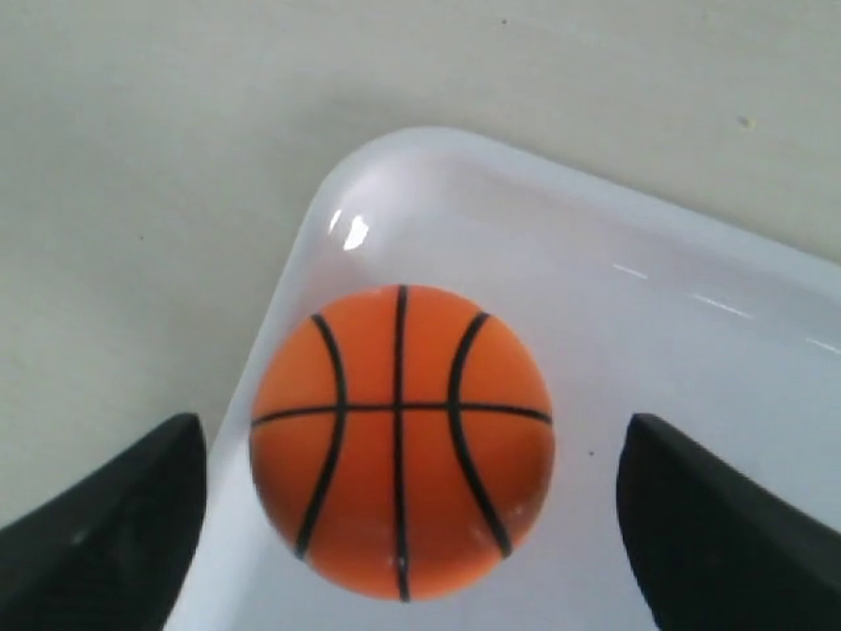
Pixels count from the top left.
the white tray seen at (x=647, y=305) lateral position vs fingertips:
Right 2 in
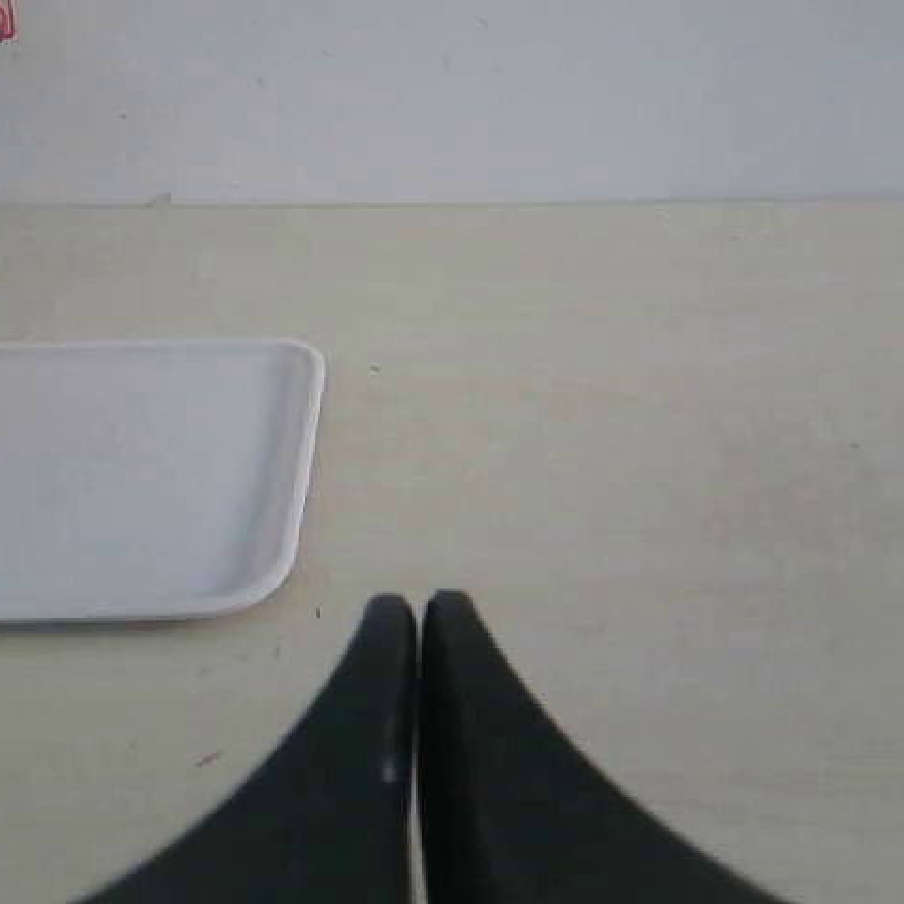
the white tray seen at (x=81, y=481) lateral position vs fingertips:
Left 6 in
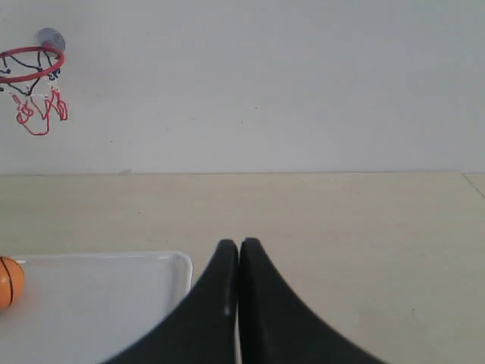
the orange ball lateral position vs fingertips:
Left 10 in
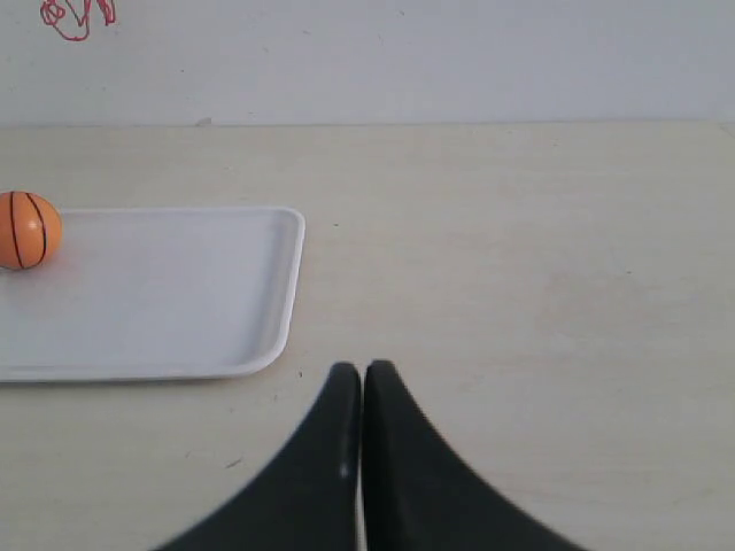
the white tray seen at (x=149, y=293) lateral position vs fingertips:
Left 6 in
